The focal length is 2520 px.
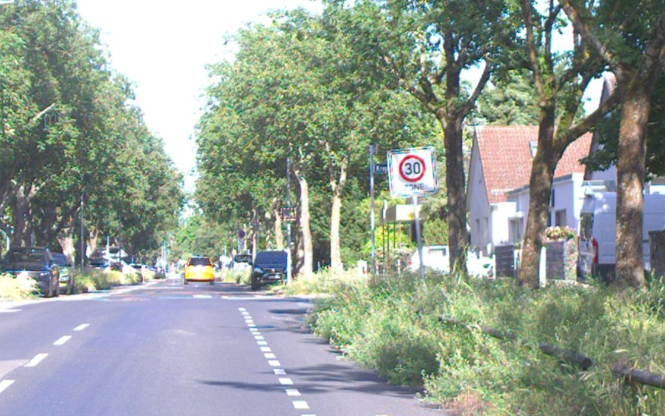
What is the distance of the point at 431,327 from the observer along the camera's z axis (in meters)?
29.6

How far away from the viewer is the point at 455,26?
46.8 meters

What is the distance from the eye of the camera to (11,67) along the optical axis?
7458 cm

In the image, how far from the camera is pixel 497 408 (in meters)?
19.2

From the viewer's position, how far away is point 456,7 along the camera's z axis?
41768 millimetres

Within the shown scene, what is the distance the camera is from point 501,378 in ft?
71.8
